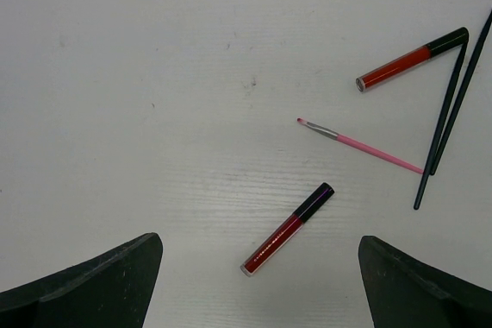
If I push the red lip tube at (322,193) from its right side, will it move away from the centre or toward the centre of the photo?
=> toward the centre
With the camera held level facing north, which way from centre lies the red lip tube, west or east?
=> east
